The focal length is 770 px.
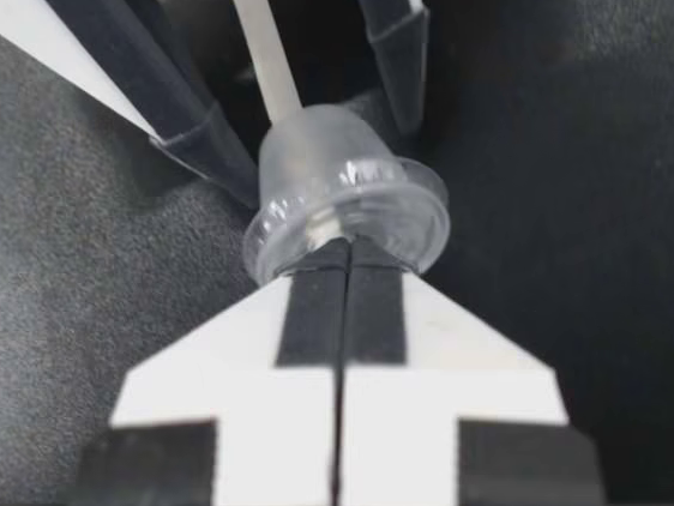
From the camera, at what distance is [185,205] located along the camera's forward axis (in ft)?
0.686

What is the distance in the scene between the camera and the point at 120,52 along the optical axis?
0.141 meters

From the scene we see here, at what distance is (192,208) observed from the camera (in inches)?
8.20

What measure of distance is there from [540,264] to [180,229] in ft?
0.312

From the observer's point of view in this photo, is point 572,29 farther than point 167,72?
Yes

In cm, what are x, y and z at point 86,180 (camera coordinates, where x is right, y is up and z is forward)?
(-7.2, 2.1, 21.9)

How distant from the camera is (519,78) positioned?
0.190m

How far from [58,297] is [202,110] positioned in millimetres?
87

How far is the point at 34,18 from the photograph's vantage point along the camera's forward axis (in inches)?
5.22

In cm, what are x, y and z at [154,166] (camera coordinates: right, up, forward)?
(-5.1, 2.4, 21.4)

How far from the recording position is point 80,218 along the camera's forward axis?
0.218 m

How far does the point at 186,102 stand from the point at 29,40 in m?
0.031

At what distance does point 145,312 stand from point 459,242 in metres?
0.086

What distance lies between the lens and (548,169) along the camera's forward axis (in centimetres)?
18.3

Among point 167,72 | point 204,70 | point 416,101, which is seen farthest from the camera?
point 204,70

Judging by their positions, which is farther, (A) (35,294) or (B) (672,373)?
(A) (35,294)

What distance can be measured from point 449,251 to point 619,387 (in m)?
0.050

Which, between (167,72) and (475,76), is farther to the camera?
(475,76)

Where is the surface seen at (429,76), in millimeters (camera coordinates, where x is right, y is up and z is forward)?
(24, 45, 196)

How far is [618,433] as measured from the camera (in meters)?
0.169

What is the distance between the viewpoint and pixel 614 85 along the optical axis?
18.3 cm

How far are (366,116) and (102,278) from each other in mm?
85

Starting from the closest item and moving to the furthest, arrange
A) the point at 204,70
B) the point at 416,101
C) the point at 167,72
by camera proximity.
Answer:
the point at 167,72 → the point at 416,101 → the point at 204,70
